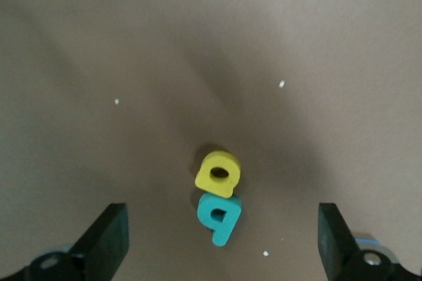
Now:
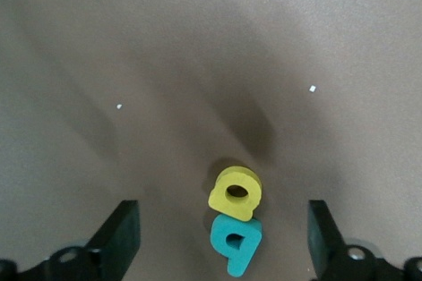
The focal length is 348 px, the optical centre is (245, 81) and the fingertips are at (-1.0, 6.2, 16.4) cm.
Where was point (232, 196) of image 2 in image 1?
[215, 176]
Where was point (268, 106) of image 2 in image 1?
[245, 99]
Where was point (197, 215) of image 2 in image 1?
[185, 194]
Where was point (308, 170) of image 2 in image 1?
[280, 153]
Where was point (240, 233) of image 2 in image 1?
[223, 208]
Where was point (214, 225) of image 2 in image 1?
[200, 202]
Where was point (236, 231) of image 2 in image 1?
[219, 206]
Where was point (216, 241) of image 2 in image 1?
[202, 216]
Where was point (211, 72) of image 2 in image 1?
[196, 71]
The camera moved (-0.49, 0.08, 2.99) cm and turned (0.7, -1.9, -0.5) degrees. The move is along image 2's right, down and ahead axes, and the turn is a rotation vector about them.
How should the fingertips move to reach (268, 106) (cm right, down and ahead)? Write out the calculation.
Same point in image 1: (245, 99)
Lens distortion: small
Without the rotation = (245, 99) rotated by (-0.7, 1.9, 0.5) degrees = (256, 103)
Disparity in x = 256 - 268 = -12 px
Pixels from centre = 256 - 245 = 11 px
Depth = (focal length * move right - pixels from centre * move ahead) / disparity = (348 * (-0.49) - 11 * 2.99) / (-12) = (-170.52 - 32.89) / (-12) = -203.41 / (-12) = 17.0 cm
Right of the camera = (x - centre x) * depth / focal length = (268 - 245) * 17.0 / 348 = 1.1 cm
Down from the camera = (y - centre y) * depth / focal length = (106 - 81) * 17.0 / 348 = 1.2 cm
Offset = (right, down, depth) - fingertips = (1.1, 1.2, 17.0) - (-1.0, 6.2, 16.4) = (2.1, -5.0, 0.6) cm
Between the fingers? no
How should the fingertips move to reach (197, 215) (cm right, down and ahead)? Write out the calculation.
Same point in image 1: (185, 194)
Lens distortion: small
Without the rotation = (185, 194) rotated by (-0.7, 1.9, 0.5) degrees = (196, 198)
Disparity in y = 198 - 215 = -17 px
Pixels from centre = 198 - 81 = 117 px
Depth = (focal length * move down - pixels from centre * move ahead) / disparity = (348 * 0.08 - 117 * 2.99) / (-17) = (27.84 - 349.83) / (-17) = -321.99 / (-17) = 18.9 cm
Right of the camera = (x - centre x) * depth / focal length = (197 - 245) * 18.9 / 348 = -2.6 cm
Down from the camera = (y - centre y) * depth / focal length = (215 - 81) * 18.9 / 348 = 7.3 cm
Offset = (right, down, depth) - fingertips = (-2.6, 7.3, 18.9) - (-1.0, 6.2, 16.4) = (-1.6, 1.1, 2.5) cm
Between the fingers? no
